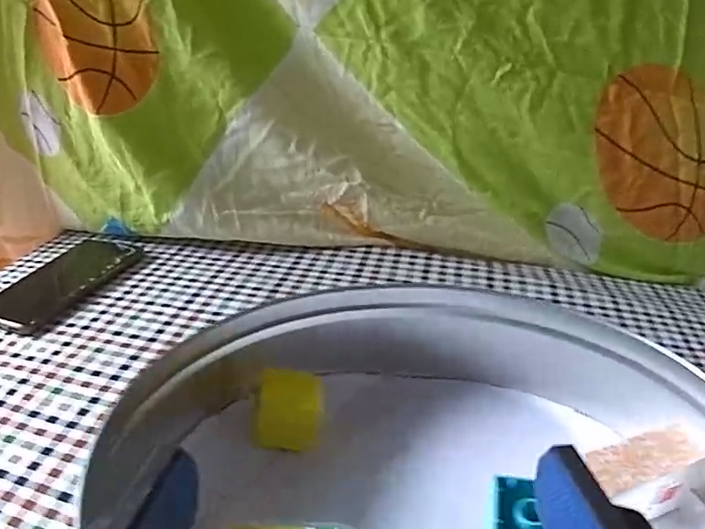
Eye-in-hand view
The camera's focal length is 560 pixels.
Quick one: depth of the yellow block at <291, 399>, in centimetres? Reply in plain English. The estimated depth of the yellow block at <291, 399> from the camera is 25.3 cm.
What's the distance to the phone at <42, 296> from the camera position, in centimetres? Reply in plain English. The phone at <42, 296> has a depth from the camera of 38.7 cm.
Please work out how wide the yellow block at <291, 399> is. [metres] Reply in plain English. To fit around the yellow block at <291, 399>, the fingers should spread 0.031 m.
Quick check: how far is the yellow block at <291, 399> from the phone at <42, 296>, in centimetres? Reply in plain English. The vector from the yellow block at <291, 399> to the phone at <42, 296> has a length of 26.1 cm.
